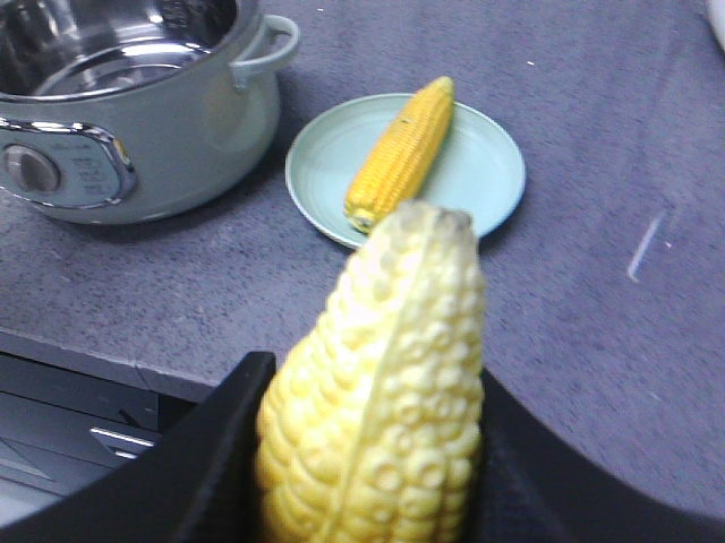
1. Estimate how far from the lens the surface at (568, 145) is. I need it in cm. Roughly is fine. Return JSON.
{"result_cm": 52}
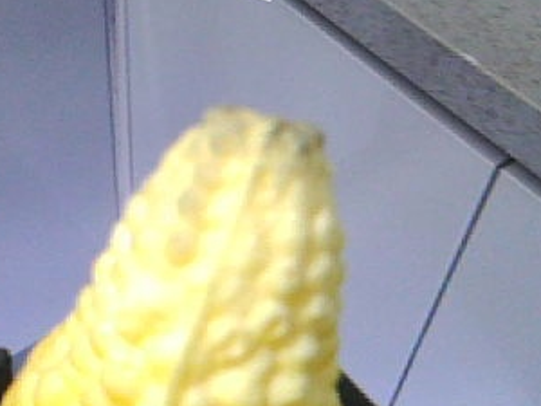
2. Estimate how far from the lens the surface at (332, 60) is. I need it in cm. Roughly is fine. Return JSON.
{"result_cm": 64}
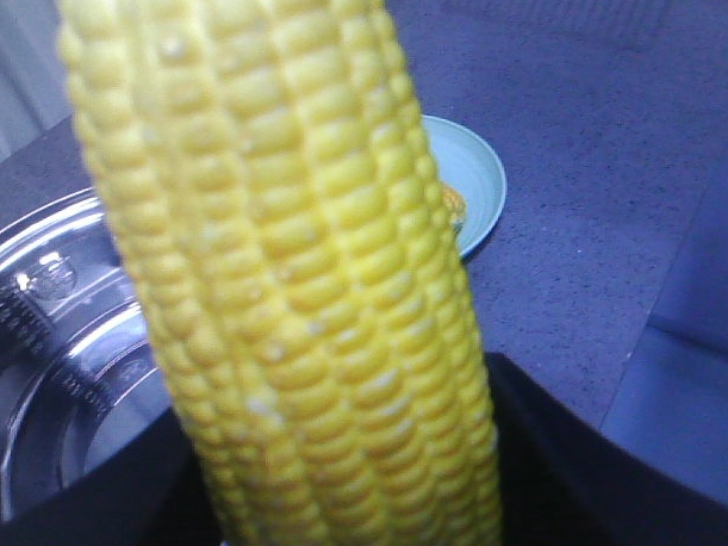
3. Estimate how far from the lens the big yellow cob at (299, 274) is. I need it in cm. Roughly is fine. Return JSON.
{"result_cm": 7}
